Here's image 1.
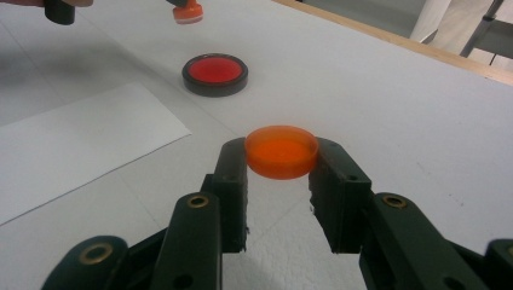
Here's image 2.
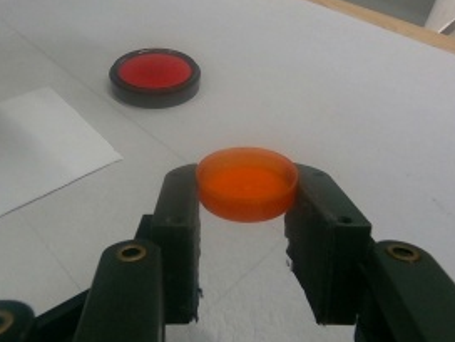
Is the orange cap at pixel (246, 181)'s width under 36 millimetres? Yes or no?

Yes.

